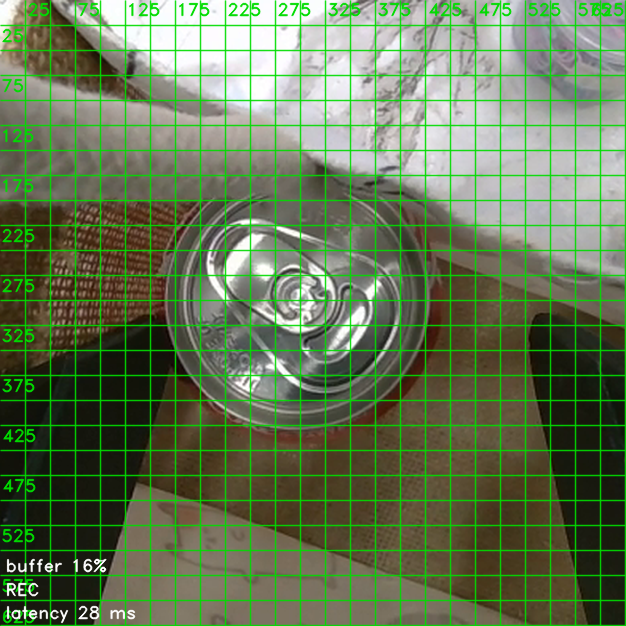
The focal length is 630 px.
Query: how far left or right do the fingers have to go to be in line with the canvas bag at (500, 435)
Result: Around 5 centimetres to the right.
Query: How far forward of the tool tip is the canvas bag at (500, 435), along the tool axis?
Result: 2 centimetres in the pointing direction.
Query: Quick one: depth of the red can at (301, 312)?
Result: 12 centimetres.
